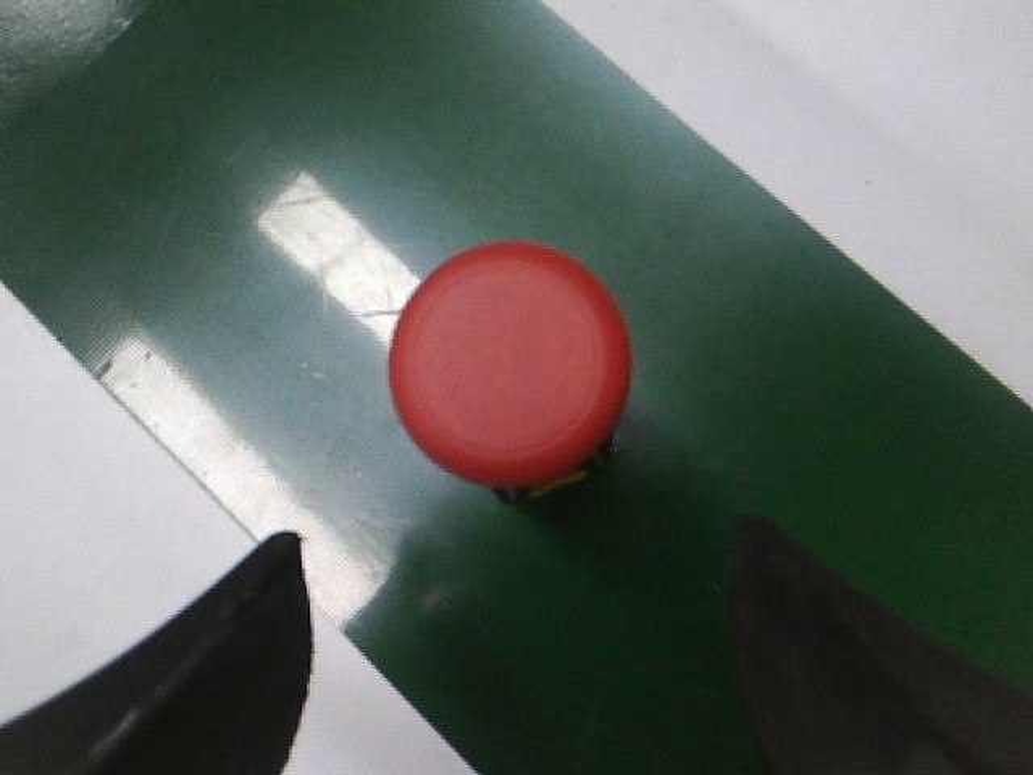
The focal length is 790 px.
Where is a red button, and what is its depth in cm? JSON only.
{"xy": [510, 347], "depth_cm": 10.4}
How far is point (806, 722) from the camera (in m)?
0.089
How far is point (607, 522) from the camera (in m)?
0.190
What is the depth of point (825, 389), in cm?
19.1
